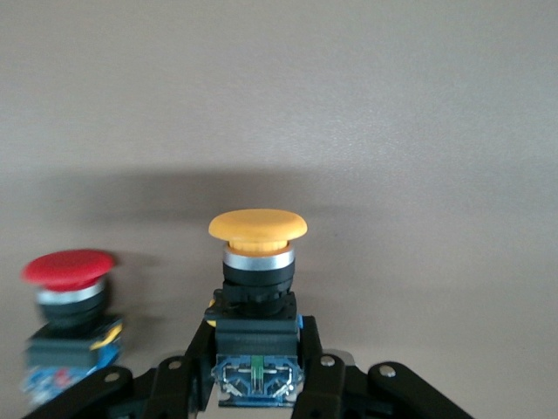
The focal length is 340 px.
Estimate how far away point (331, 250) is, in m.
0.194
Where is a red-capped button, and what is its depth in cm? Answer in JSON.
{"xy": [64, 271], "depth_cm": 16.7}
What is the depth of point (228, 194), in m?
0.188
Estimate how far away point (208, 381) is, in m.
0.136
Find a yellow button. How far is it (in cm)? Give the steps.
Location: (260, 231)
Endpoints: (209, 231), (305, 231)
Apparent span = 305 - 209 = 96 px
Actual span ≈ 4.0 cm
Depth = focal length × actual span / apparent span = 340 × 4.0 / 96 = 14.2 cm
